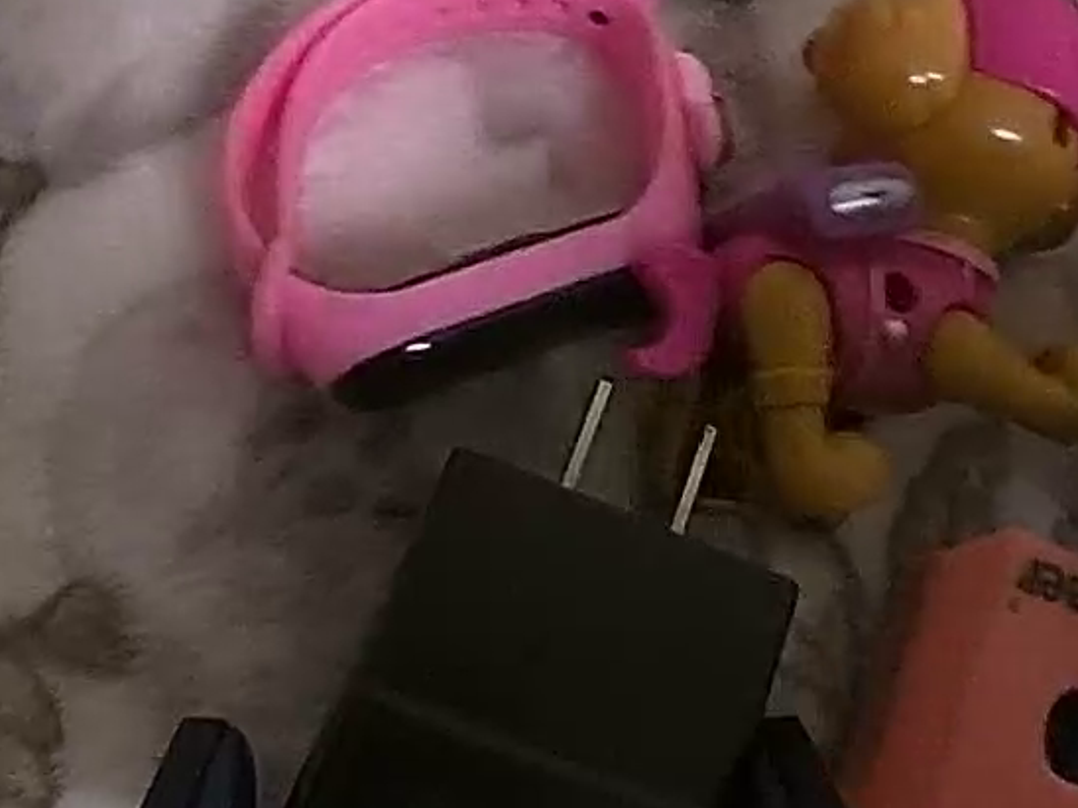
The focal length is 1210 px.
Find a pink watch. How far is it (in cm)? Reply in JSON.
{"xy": [620, 274], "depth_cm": 13.1}
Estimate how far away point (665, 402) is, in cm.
14.6
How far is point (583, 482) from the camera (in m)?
0.143
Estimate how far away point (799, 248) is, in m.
0.126
